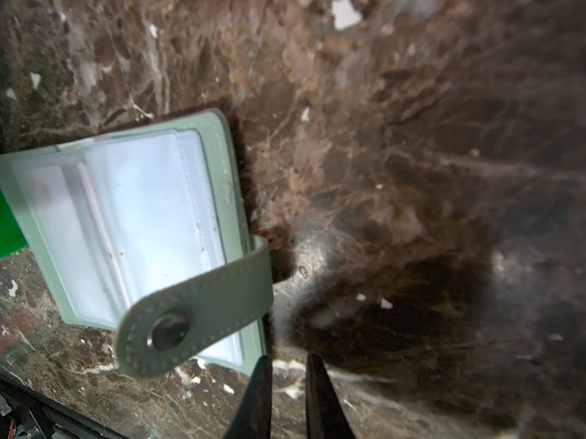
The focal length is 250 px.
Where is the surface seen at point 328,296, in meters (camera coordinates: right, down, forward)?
(0.013, 0.027, 0.090)

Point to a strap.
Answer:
(196, 311)

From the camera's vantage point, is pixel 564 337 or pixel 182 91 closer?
pixel 564 337

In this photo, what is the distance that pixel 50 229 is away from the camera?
0.13 meters

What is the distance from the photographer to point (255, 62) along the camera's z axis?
77mm

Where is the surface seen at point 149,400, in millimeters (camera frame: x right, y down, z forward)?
(-104, 123, 172)

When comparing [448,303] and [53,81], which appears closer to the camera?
[448,303]

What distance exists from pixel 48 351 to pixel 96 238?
0.683 feet

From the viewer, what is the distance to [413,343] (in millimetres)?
83

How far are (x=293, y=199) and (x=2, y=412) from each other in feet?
1.70

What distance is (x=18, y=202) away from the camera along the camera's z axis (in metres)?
0.14

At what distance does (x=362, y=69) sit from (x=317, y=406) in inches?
3.32

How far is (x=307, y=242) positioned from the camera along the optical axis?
8.7cm

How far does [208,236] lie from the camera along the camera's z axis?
0.09m

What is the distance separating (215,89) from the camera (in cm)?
8.4

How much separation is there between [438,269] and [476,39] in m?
0.05

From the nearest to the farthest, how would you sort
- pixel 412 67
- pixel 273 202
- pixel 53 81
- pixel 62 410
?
pixel 412 67
pixel 273 202
pixel 53 81
pixel 62 410

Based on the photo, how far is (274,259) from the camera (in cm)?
9.4
